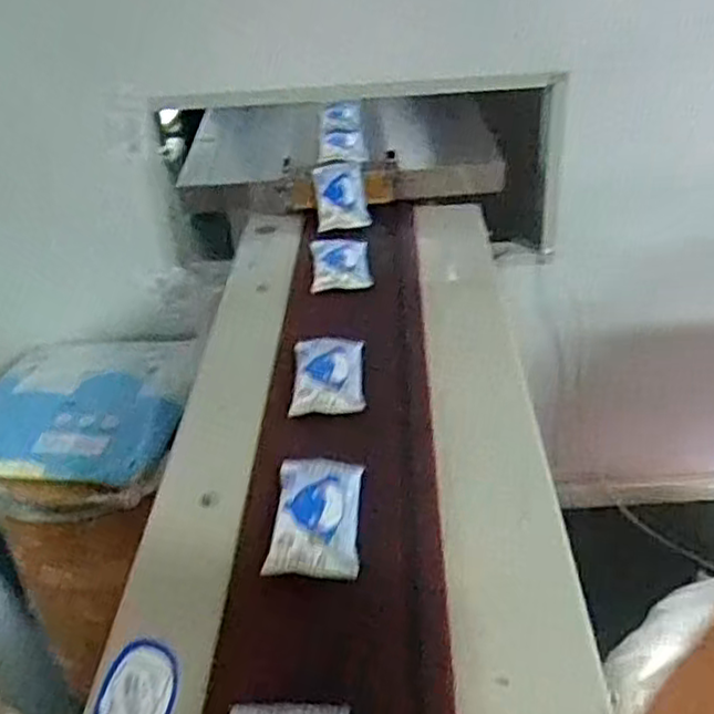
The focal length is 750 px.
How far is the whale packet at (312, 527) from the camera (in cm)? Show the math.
Edges: (313, 458), (313, 578)
Real span ≈ 12.0 cm
Apparent span = 578 - 458 = 120 px
Depth = focal length · real span / apparent span = 750 · 12.0 / 120 = 75.0 cm
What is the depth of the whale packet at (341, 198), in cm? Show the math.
Edges: (336, 162), (343, 230)
Real span ≈ 12.3 cm
Apparent span = √((343 - 336)² + (230 - 162)²) = 68 px
Depth = focal length · real span / apparent span = 750 · 12.3 / 68 = 135.7 cm
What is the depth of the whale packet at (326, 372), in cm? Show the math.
Edges: (326, 337), (326, 415)
Real span ≈ 9.8 cm
Apparent span = 415 - 337 = 78 px
Depth = focal length · real span / apparent span = 750 · 9.8 / 78 = 94.2 cm
